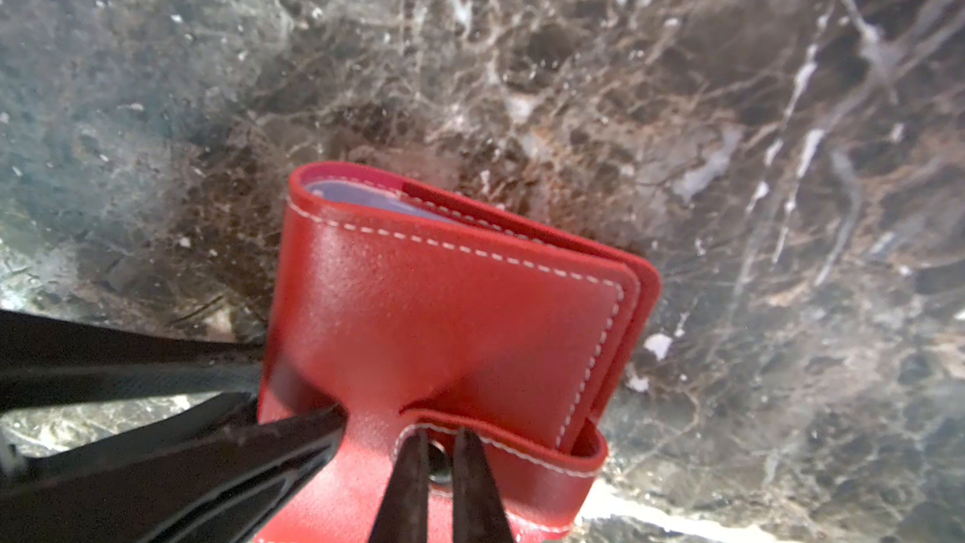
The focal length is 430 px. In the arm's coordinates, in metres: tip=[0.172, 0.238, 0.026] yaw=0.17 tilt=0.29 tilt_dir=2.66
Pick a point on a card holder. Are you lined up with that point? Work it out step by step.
Card holder: at (445, 303)
Going straight down, the gripper lands at: (450, 394)
Gap right in the picture ≈ 0.002 m
Gap up in the picture ≈ 0.035 m
Picture right, in the arm's axes = (cos(yaw), sin(yaw)) = (cos(0.17), sin(0.17)) = (0.986, 0.169)
Picture up, in the arm's axes = (-sin(yaw), cos(yaw)) = (-0.169, 0.986)
Move = gap right × picture right + gap up × picture up = 0.002 × (0.986, 0.169) + 0.035 × (-0.169, 0.986) = (-0.004, 0.035) m
Goal = tip + move = (0.172, 0.238) + (-0.004, 0.035) = (0.168, 0.273) m
Distance to move = √((-0.004)² + 0.035²) = 0.035 m
Lined up (within 0.02 m)? 0.035 ≥ 0.02, so no
